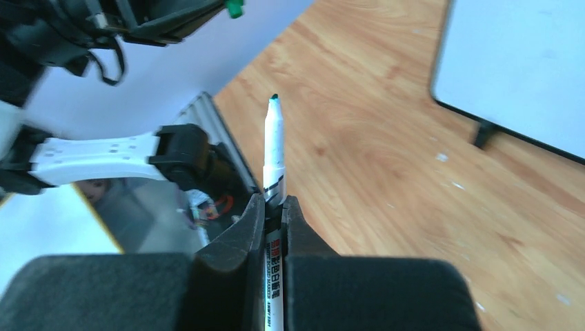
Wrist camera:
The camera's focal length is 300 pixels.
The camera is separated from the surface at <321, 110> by 502 millimetres.
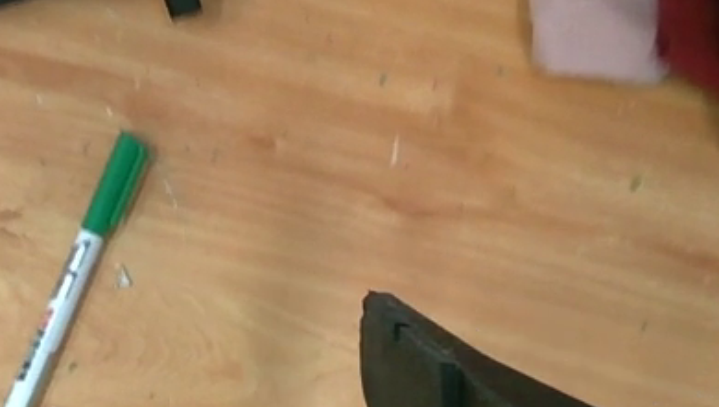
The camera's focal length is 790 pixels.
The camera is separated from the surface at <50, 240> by 297 millimetres.
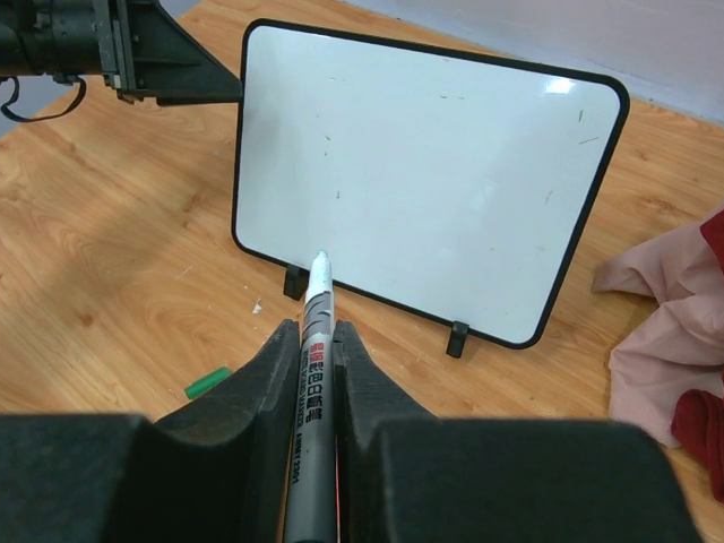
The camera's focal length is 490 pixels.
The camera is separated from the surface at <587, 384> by 410 millimetres.
